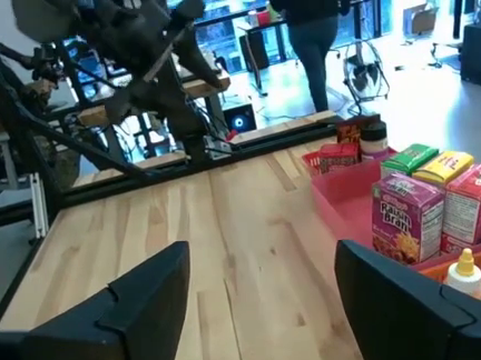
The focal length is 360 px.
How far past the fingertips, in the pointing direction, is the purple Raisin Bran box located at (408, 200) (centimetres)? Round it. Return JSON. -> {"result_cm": 29}
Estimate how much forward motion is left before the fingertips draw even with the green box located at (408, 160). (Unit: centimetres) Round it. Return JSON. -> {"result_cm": 36}
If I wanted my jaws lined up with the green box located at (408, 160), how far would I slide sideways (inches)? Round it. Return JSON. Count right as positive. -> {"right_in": 8}
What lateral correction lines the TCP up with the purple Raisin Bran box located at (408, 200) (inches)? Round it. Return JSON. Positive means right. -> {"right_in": 7}
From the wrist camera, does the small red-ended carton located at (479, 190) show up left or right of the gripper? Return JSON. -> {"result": "right"}
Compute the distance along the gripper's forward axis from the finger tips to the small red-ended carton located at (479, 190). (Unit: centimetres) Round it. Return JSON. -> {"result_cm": 27}
